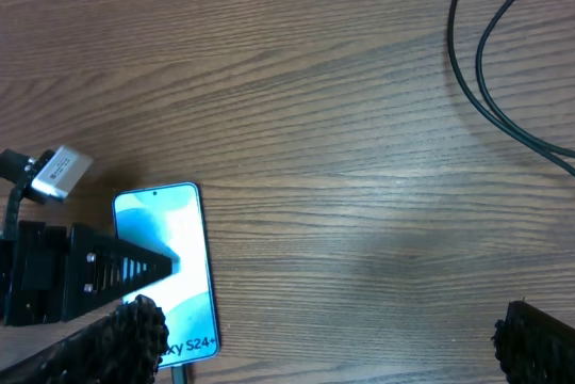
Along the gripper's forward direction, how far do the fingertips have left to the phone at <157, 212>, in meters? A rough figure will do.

0.21

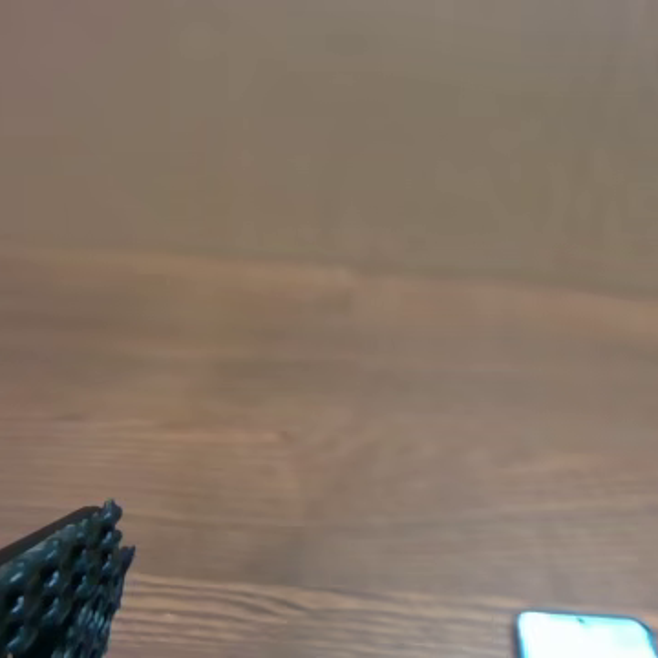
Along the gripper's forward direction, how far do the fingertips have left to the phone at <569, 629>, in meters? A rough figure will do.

0.16

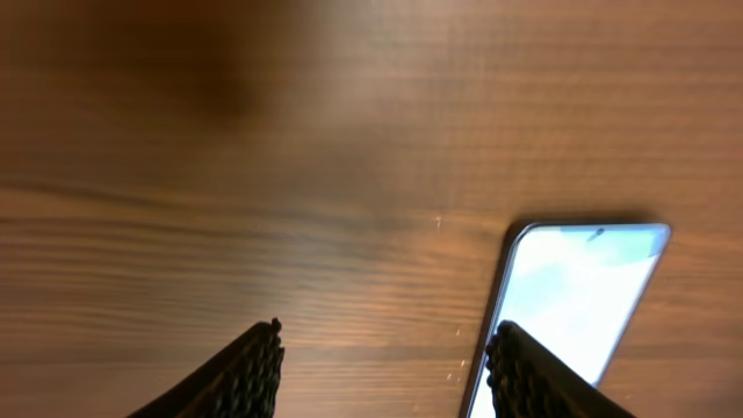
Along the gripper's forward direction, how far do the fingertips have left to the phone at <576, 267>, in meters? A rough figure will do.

0.08

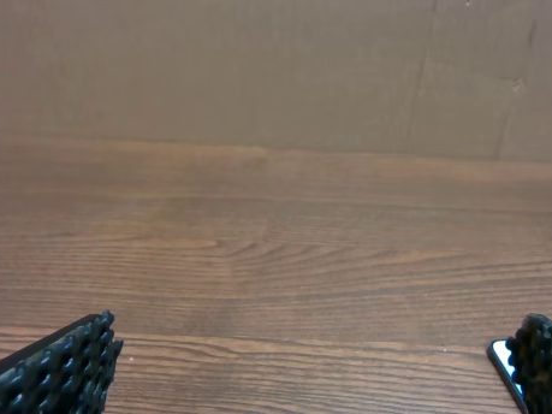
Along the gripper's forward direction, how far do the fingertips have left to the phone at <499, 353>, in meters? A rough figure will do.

0.14

